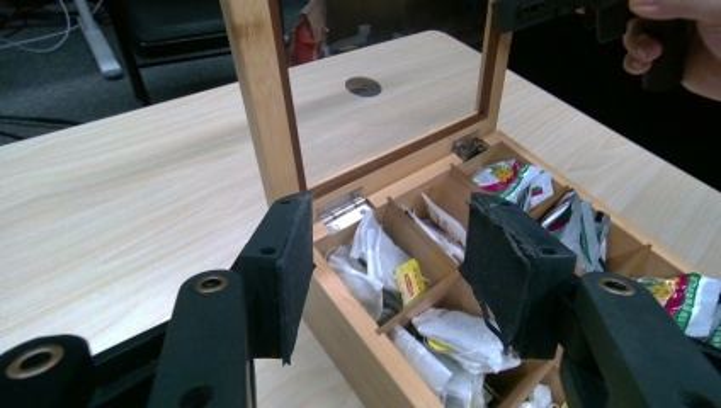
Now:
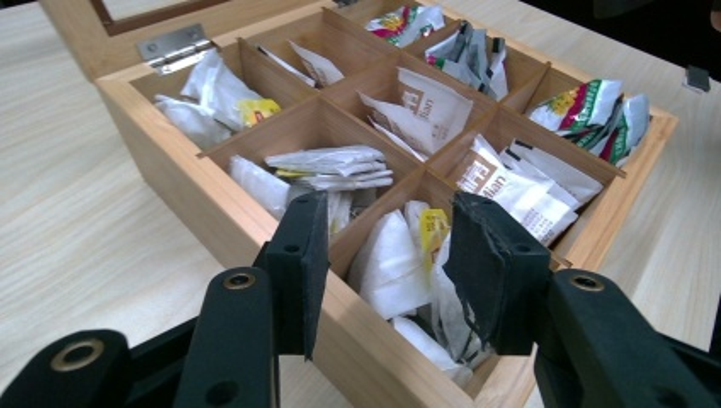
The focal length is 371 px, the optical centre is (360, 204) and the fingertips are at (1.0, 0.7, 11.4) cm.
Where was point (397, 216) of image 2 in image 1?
out of view
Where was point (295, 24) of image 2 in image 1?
[429, 182]
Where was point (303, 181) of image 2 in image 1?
[454, 358]
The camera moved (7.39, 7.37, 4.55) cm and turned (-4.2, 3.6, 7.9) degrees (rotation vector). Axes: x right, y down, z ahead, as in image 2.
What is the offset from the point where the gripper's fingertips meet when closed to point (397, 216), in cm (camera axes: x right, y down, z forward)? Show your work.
In image 1: out of view, so can't triangulate
Depth by eye ≈ 15.6 cm
Right of the camera = (x − centre x) × depth / focal length = (397 − 360) × 15.6 / 371 = 1.6 cm
Down from the camera = (y − centre y) × depth / focal length = (216 − 204) × 15.6 / 371 = 0.5 cm
From the fingertips = (right, down, depth) − fingertips = (1.6, 0.5, 15.6) − (1.0, 0.7, 11.4) = (0.6, -0.2, 4.2) cm
Is that point where the fingertips would close? no
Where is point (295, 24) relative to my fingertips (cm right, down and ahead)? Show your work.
In image 1: (429, 182)
Lens distortion: small
With the camera's turn undone = (429, 182) rotated by (4.2, -3.6, -7.9) degrees = (400, 147)
Disparity in y = 147 − 24 = 123 px
Pixels from centre = 147 − 204 = -57 px
Depth = (focal length × move down − pixels from centre × move ahead) / disparity = (371 × 7.37 − (-57) × 4.55) / 123 = (2734.27 − (-259.35)) / 123 = 2993.62 / 123 = 24.3 cm
Right of the camera = (x − centre x) × depth / focal length = (295 − 360) × 24.3 / 371 = -4.3 cm
Down from the camera = (y − centre y) × depth / focal length = (24 − 204) × 24.3 / 371 = -11.8 cm
From the fingertips = (right, down, depth) − fingertips = (-4.3, -11.8, 24.3) − (1.0, 0.7, 11.4) = (-5.3, -12.5, 12.9) cm
Is that point where the fingertips would close? no
